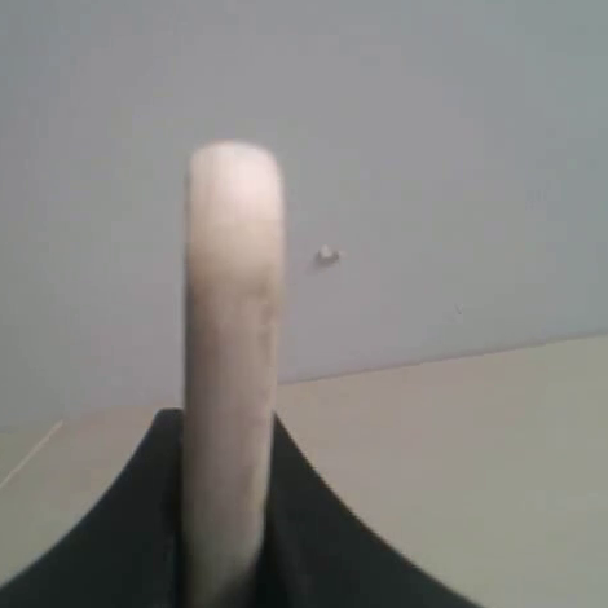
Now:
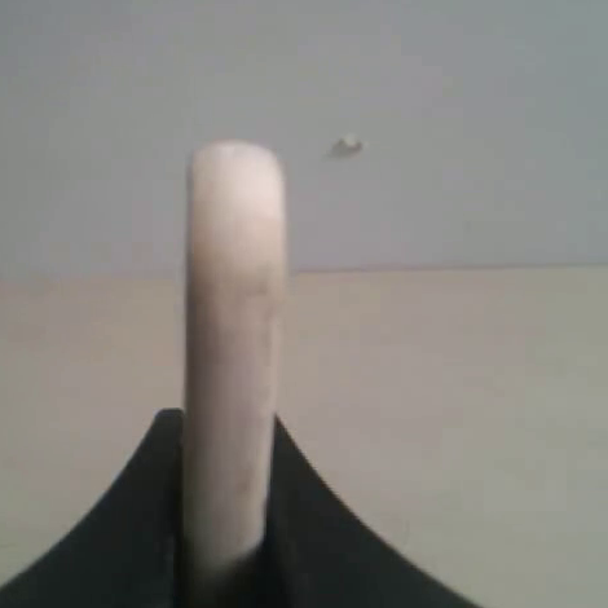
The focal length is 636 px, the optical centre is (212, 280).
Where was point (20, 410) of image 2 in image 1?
hidden
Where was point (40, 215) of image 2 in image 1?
[85, 356]
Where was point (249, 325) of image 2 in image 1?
moved
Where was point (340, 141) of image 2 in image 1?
[319, 253]
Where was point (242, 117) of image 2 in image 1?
hidden
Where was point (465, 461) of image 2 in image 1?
[461, 579]
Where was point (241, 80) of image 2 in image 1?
hidden
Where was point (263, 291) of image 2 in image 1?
moved
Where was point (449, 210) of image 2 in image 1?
[441, 304]
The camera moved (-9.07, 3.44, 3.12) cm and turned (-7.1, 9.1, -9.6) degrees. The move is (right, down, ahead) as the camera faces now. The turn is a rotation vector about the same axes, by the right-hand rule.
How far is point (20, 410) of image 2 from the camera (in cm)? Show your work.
Match in image 1: hidden, so can't triangulate
Estimated depth ≈ 55.4 cm
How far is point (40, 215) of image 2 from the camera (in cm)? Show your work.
Match in image 1: (85, 356)
Lens distortion: small
With the camera's turn undone = (85, 356) rotated by (7.1, -9.1, 9.6) degrees = (-28, 247)
Shift in x = -28 - 40 = -68 px
Pixels from centre = -28 - 212 = -240 px
Depth = (focal length * move right - pixels from centre * move ahead) / shift = (636 * (-9.07) - (-240) * 3.12) / (-68) = (-5768.52 - (-748.8)) / (-68) = -5019.72 / (-68) = 73.8 cm
